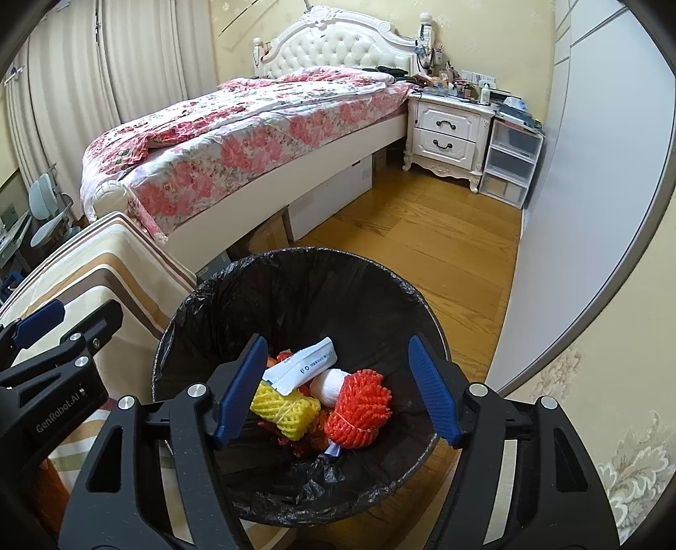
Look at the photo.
### What's the camera's distance to pixel (370, 323)? (in millimetres)
281

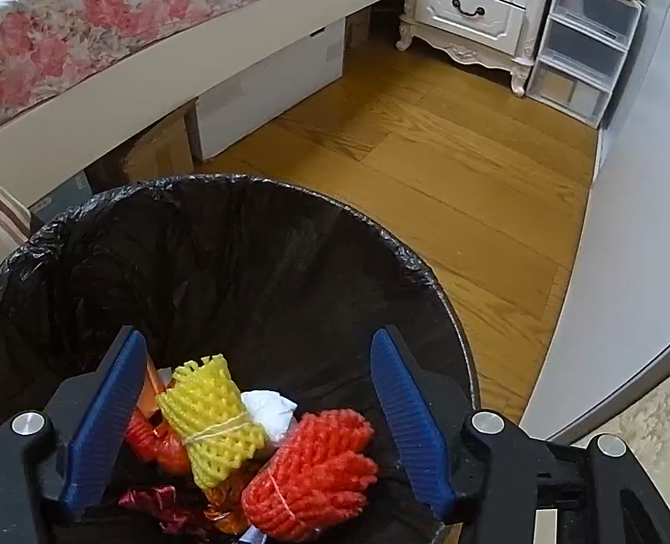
### What's the camera's distance to pixel (6, 452)? (in millimetres)
57

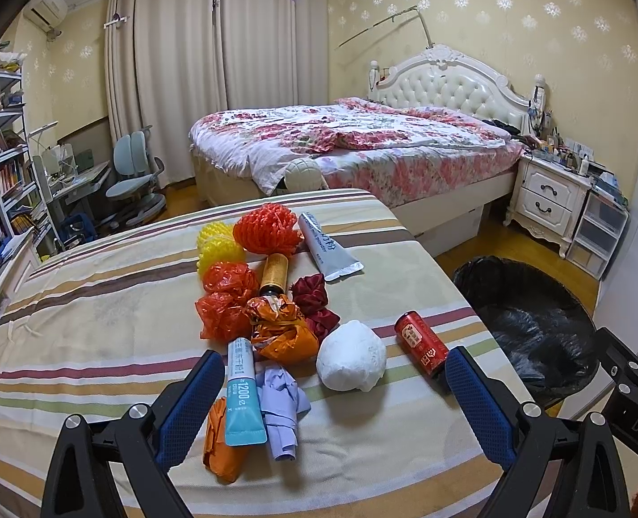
### What's the camera's distance to pixel (248, 196)? (in millimetres)
1047

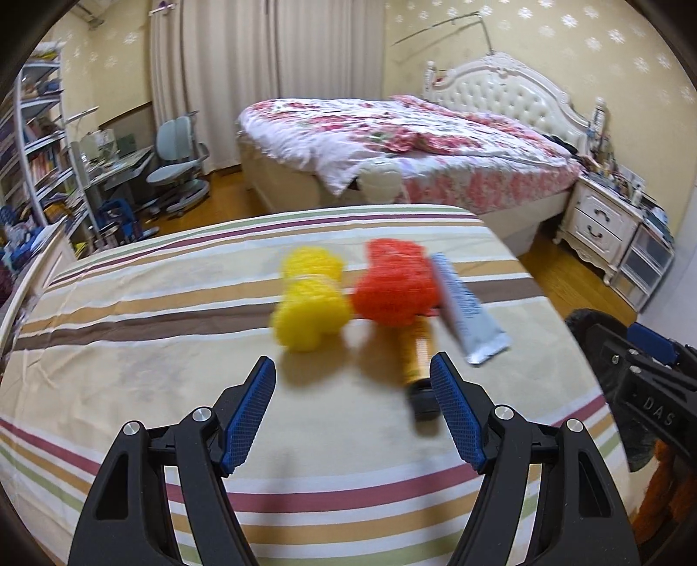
### What's the camera's distance to pixel (529, 382)? (in millimetres)
162

